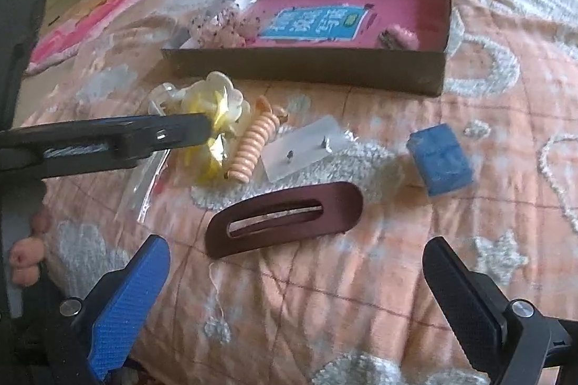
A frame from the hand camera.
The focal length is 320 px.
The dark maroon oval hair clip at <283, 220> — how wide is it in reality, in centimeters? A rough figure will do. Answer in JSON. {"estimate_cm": 3}
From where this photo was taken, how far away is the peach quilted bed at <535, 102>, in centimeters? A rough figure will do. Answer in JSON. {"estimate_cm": 21}
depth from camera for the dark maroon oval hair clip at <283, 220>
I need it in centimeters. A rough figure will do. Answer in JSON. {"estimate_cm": 19}
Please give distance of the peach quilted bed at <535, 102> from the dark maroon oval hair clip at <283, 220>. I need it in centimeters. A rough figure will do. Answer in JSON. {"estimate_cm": 22}
